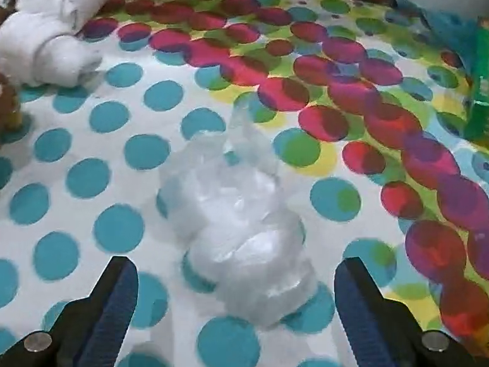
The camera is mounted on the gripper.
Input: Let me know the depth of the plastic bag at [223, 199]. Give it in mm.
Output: 141 millimeters
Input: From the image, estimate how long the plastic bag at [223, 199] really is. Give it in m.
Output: 0.08 meters
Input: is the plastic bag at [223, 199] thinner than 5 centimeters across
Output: yep
